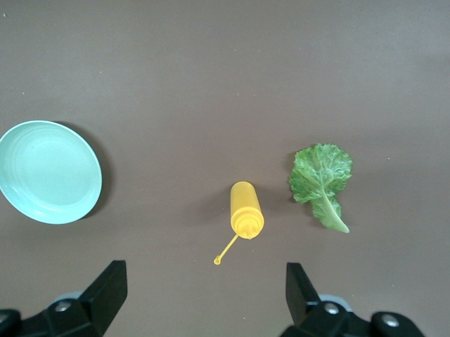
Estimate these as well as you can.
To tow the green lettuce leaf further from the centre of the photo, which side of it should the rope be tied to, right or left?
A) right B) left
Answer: A
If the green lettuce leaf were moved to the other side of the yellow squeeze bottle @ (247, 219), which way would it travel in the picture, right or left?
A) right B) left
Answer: B
